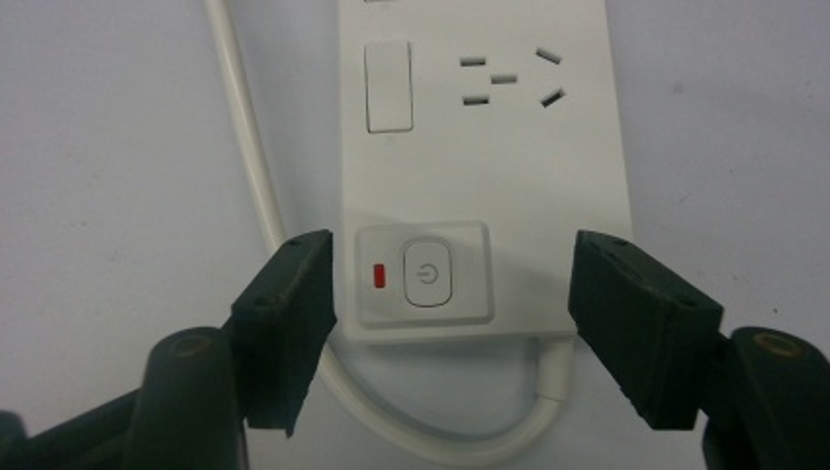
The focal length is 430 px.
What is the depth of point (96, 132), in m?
0.156
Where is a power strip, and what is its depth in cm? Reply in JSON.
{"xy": [486, 165], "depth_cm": 12.4}
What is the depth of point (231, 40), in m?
0.137
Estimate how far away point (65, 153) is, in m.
0.155
